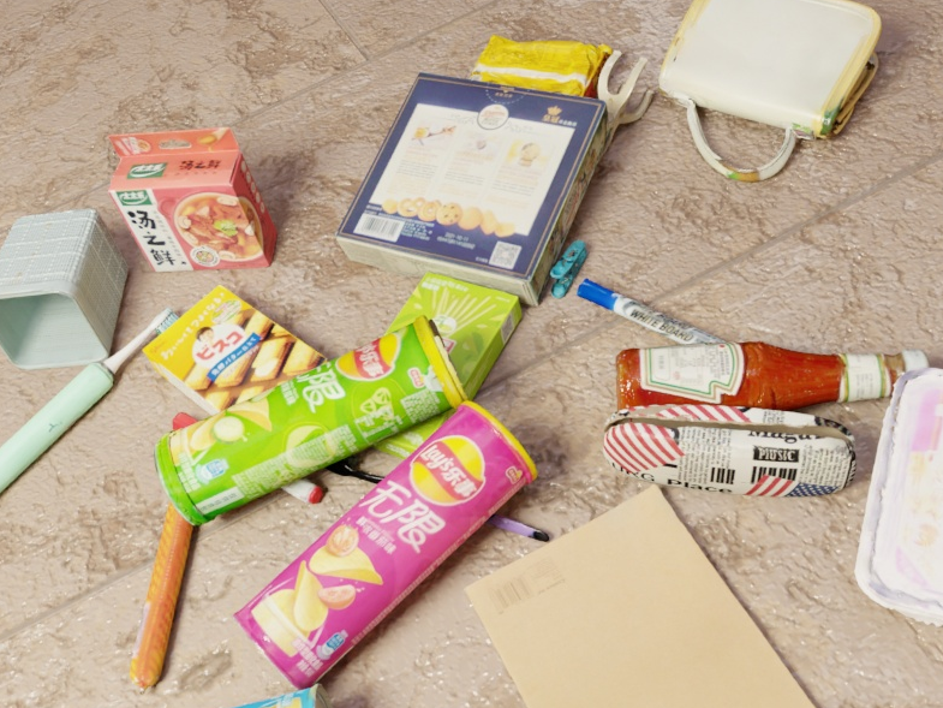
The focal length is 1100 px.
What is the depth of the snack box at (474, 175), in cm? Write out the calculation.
Edge pixels: (371, 162), (577, 213)
Real span parallel to the image plane ≈ 17.8 cm
Span in the image = √((577 − 371)² + (213 − 162)²) = 212 px
Depth = focal length × real span ÷ span in the image = 1100 × 17.8 ÷ 212 = 92.4 cm
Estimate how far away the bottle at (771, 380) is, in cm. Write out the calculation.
Edge pixels: (616, 362), (927, 366)
Real span parallel to the image plane ≈ 21.5 cm
Span in the image = √((927 − 616)² + (366 − 362)²) = 311 px
Depth = focal length × real span ÷ span in the image = 1100 × 21.5 ÷ 311 = 76.0 cm
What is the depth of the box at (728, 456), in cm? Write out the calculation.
Edge pixels: (604, 440), (854, 459)
Real span parallel to the image plane ≈ 16.8 cm
Span in the image = √((854 − 604)² + (459 − 440)²) = 251 px
Depth = focal length × real span ÷ span in the image = 1100 × 16.8 ÷ 251 = 73.6 cm
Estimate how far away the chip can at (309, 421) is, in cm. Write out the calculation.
Edge pixels: (165, 491), (450, 358)
Real span parallel to the image plane ≈ 22.3 cm
Span in the image = √((450 − 165)² + (491 − 358)²) = 315 px
Depth = focal length × real span ÷ span in the image = 1100 × 22.3 ÷ 315 = 77.9 cm
